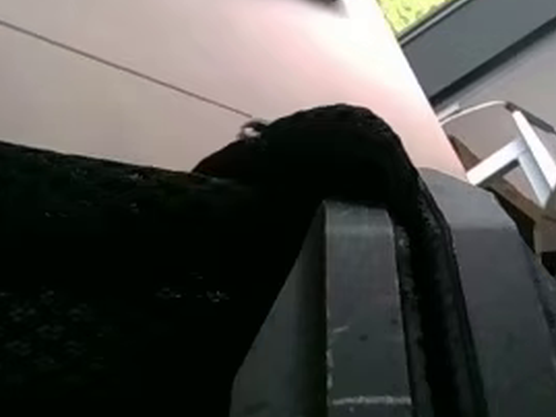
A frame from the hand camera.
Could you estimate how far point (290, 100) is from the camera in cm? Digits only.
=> 52.0
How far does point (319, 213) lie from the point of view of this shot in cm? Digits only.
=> 8.5
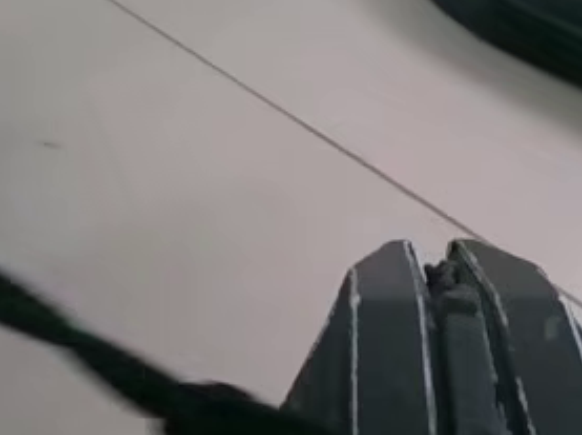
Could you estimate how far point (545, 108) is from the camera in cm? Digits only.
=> 28.3
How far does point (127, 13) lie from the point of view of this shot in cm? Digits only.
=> 30.4
